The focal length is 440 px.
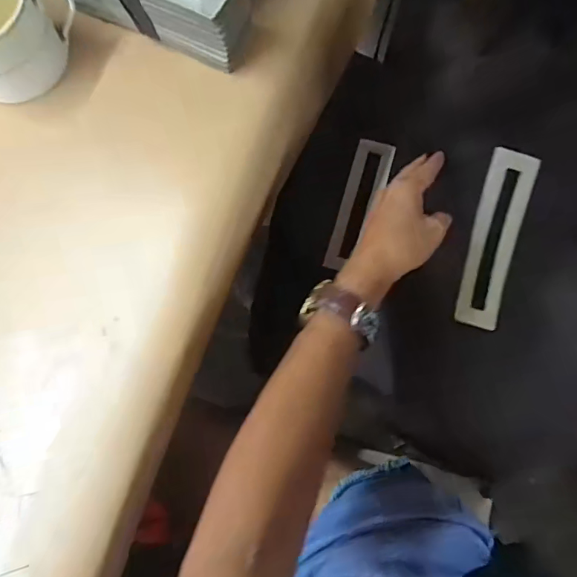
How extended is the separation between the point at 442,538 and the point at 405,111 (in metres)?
0.443

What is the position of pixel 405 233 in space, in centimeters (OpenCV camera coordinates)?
(8.4, -4.0, 31.0)

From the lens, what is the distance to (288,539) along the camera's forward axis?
0.791 ft

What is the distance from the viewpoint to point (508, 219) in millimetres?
385

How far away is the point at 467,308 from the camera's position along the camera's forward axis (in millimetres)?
374

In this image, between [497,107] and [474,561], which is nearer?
[474,561]

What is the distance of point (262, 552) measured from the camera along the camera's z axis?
0.738ft

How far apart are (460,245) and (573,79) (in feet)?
0.762

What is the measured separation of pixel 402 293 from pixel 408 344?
0.049 meters

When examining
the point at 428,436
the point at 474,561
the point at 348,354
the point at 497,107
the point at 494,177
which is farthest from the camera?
the point at 497,107

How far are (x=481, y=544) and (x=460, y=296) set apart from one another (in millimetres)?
197

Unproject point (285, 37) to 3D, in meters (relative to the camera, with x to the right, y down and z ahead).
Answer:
(-0.002, -0.209, 0.354)

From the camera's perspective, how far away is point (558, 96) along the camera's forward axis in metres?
0.443

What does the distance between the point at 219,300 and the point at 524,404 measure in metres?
0.285

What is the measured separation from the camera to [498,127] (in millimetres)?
485

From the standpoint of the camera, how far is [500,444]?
0.392m

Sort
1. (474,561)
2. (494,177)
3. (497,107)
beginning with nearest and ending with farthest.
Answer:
1. (474,561)
2. (494,177)
3. (497,107)

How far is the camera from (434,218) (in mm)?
323

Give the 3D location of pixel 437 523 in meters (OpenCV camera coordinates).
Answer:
(0.119, 0.187, 0.354)

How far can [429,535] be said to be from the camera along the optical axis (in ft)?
1.139

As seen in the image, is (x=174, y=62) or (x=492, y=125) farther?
(x=492, y=125)

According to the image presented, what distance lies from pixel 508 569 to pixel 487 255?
0.256 m

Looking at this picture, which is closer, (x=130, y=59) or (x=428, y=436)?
(x=130, y=59)
